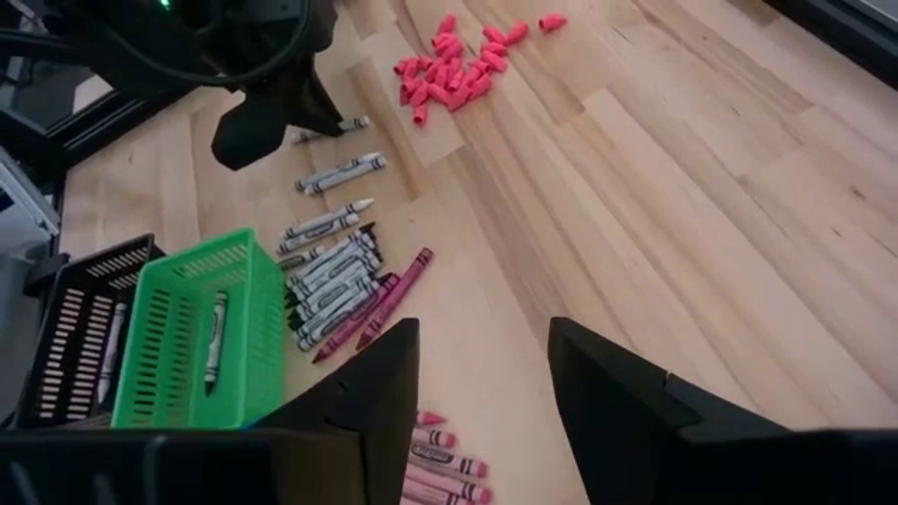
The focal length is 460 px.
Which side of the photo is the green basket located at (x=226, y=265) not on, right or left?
right

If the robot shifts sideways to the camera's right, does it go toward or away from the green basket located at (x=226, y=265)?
away from

